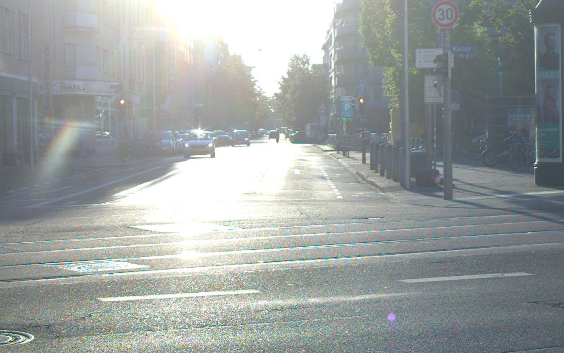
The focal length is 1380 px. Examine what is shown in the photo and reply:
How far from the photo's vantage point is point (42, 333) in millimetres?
10275

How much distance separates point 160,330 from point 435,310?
2.37 metres

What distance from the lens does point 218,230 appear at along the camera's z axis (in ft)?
64.7

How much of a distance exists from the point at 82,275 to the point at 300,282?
8.05 feet

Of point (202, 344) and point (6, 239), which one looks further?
point (6, 239)

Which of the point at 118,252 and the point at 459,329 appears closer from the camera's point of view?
the point at 459,329

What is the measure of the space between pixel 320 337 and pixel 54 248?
7.98 m

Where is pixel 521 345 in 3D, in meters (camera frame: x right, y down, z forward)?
(1.67, 1.17, 9.58)

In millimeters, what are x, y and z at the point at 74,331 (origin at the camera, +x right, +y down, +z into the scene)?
(-1557, 1153, 10416)

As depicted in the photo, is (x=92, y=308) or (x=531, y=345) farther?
(x=92, y=308)

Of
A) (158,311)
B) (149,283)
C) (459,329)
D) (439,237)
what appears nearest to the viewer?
(459,329)

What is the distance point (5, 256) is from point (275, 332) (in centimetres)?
684

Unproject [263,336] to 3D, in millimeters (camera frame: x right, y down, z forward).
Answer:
(-134, 1156, 10074)

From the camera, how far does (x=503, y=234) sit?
1845 cm

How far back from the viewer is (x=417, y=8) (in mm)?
39074

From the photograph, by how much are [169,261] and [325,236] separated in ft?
11.8

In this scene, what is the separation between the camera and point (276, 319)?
35.2 ft

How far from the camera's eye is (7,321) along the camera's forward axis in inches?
418

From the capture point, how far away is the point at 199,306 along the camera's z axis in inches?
451

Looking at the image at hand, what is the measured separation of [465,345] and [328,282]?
142 inches

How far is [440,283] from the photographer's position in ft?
43.0

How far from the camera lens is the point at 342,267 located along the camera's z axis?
14468mm

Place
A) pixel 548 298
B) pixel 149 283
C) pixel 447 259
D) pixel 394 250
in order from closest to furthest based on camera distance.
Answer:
pixel 548 298
pixel 149 283
pixel 447 259
pixel 394 250
